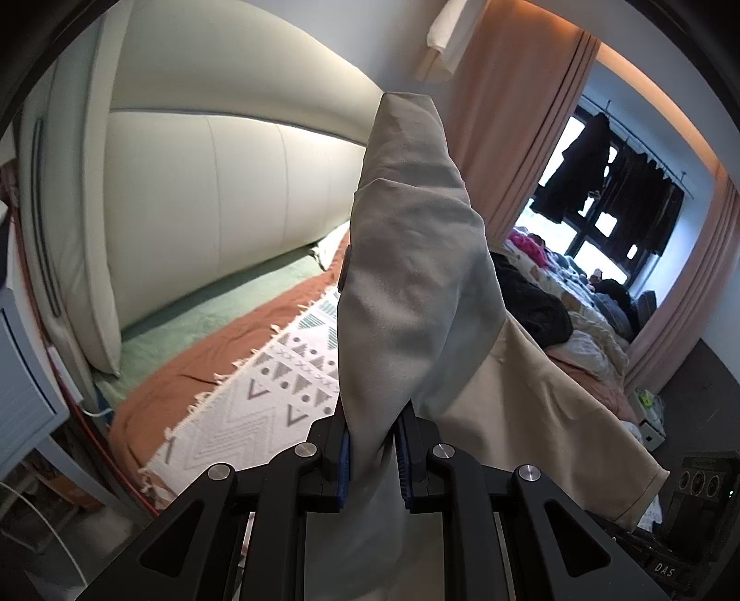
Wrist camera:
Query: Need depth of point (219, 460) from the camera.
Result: 33.1 centimeters
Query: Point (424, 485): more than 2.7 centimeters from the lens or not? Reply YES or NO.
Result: YES
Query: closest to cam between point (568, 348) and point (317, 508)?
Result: point (317, 508)
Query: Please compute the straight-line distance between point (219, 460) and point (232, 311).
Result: 36.3 centimeters
